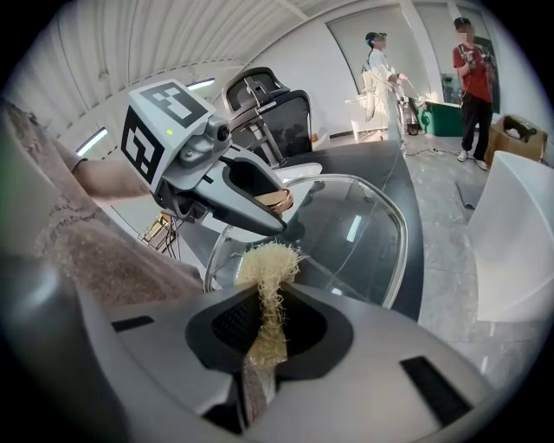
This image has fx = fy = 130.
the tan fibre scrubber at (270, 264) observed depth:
9.6 centimeters
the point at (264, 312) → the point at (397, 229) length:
16.2 centimeters
